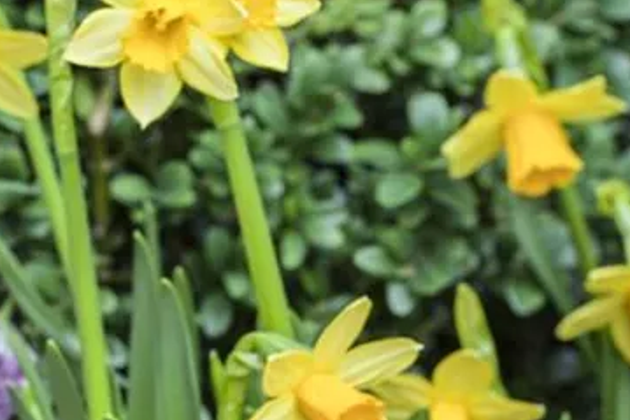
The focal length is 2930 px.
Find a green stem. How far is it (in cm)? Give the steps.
Pixel: (253, 222)
Edge pixels: (221, 101), (283, 334)
Span in pixels = √((283 − 221)² + (334 − 101)²) = 241 px
True span ≈ 5.5 cm
Distance = focal length × true span / span in pixels = 2930 × 5.5 / 241 = 66.9 cm
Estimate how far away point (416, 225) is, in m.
0.769
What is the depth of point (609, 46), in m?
0.817
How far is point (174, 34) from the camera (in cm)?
62.5
